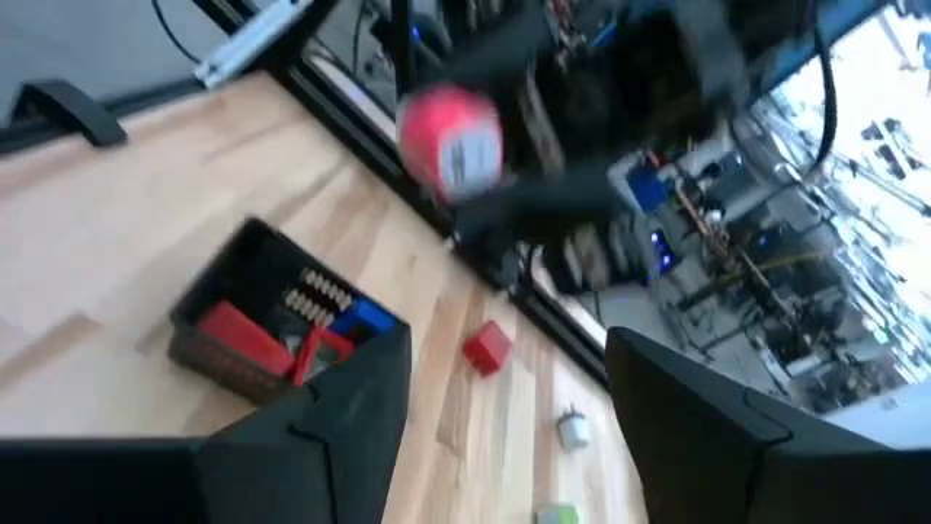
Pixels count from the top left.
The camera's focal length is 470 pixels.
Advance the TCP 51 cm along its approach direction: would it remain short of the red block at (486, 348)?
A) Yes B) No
B)
